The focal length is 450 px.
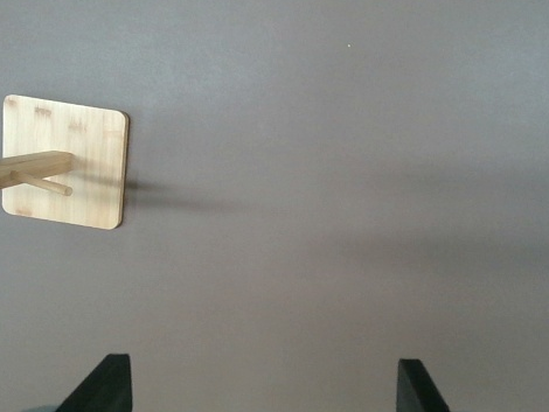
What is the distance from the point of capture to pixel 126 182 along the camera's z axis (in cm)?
62.4

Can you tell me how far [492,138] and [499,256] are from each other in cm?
16.3

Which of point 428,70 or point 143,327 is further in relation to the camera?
point 143,327

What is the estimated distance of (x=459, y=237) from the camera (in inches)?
23.94

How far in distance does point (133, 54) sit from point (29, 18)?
0.456ft

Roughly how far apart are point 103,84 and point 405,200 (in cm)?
42.7

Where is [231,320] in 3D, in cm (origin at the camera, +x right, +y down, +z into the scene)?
(-6.1, 16.5, 65.3)

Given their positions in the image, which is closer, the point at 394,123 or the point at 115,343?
the point at 394,123

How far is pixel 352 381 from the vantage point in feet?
2.16

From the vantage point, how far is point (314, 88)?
583mm

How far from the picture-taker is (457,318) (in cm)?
63.0

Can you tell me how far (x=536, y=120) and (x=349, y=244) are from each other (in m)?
0.29

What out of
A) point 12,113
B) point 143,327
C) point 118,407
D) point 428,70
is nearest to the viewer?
point 118,407

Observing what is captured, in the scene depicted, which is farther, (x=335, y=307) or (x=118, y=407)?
(x=335, y=307)

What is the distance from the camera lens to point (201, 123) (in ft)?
1.97

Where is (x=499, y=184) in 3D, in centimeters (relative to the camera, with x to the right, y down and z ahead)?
(30.1, -2.8, 59.1)

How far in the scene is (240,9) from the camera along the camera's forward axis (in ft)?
1.87

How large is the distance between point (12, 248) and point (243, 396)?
1.301 ft

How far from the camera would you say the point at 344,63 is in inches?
22.63

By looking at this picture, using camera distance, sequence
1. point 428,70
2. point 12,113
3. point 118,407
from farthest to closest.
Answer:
point 12,113 → point 428,70 → point 118,407

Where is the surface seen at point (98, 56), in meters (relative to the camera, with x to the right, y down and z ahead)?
(-0.226, -0.193, 0.593)

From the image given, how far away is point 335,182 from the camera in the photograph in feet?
1.98

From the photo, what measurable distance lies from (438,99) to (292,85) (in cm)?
18.9
